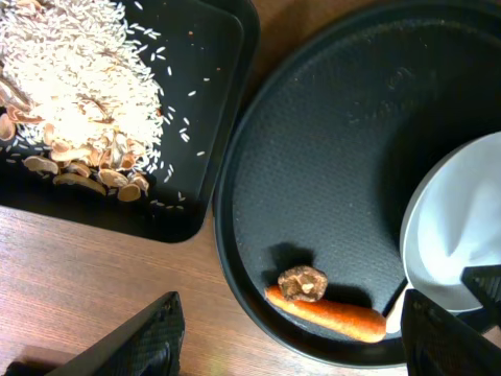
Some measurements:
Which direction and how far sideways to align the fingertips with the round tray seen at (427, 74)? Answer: Right by 4.5 in
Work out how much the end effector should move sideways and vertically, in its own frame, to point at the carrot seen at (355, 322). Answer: Right by 2.4 in; down by 7.7 in
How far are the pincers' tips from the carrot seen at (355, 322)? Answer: ~10.6 in
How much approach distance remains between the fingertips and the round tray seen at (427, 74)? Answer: ~9.2 in
